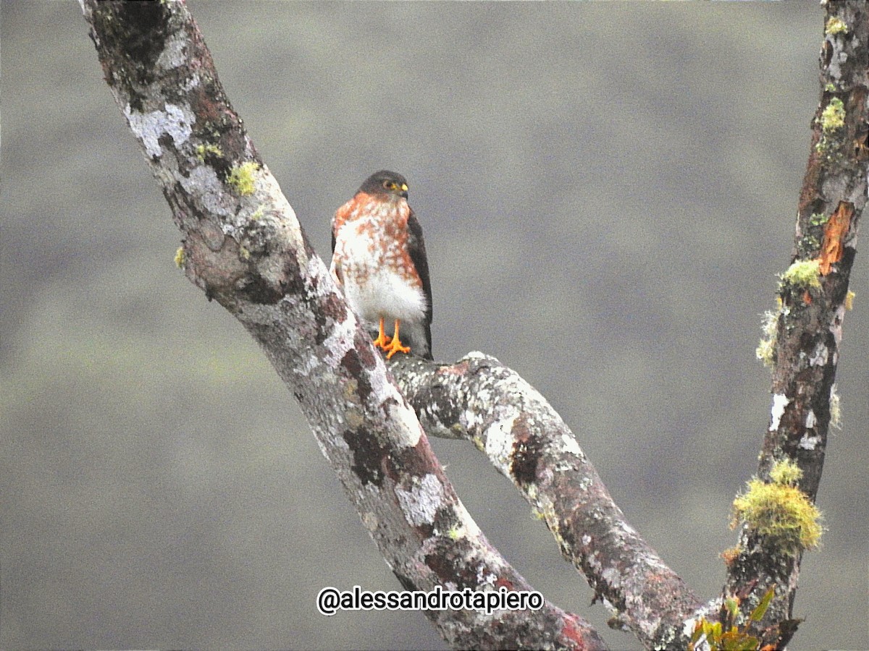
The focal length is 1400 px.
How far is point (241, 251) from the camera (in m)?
0.88
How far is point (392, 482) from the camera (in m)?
0.94
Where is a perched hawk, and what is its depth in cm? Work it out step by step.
Position in the image: (385, 264)
Edge pixels: (366, 181), (404, 351)
Span in the image = √((404 − 366)² + (351 − 181)²) = 174 px
Physical span ≈ 20.0 cm
Distance from the camera = focal length × physical span / span in the image = 1400 × 20.0 / 174 = 160.9 cm
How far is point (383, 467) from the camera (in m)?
0.94
